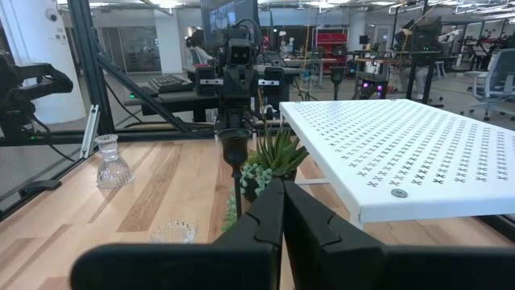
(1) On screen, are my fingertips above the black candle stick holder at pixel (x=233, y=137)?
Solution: No.
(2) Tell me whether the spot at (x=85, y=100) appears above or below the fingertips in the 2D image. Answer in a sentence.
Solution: In the 2D image, the spot at (x=85, y=100) is above the fingertips.
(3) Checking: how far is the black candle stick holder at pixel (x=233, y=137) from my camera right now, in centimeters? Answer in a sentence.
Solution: I'd say 23.9 centimeters.
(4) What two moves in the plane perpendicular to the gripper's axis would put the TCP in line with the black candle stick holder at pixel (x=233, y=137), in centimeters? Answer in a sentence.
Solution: Move the gripper 3.3 centimeters left and 2.0 centimeters down.
